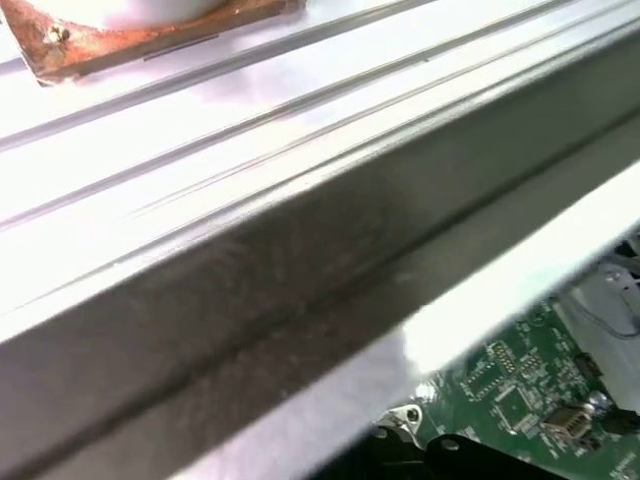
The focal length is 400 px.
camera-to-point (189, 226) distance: 20 cm
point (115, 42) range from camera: 21 cm
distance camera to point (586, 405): 18 cm
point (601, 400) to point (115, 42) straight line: 31 cm
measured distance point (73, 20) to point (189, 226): 12 cm
